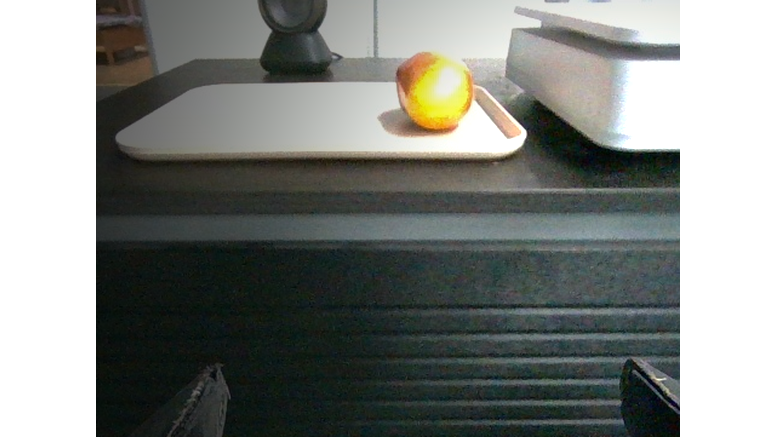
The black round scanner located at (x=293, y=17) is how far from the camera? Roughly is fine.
About 659 mm.
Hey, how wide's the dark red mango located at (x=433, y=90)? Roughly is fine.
Around 60 mm, I'd say.
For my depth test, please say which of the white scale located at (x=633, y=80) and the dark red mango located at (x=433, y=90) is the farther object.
The dark red mango is further.
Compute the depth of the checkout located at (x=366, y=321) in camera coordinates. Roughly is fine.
Close to 344 mm.
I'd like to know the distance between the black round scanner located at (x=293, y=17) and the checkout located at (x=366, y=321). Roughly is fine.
It's about 505 mm.
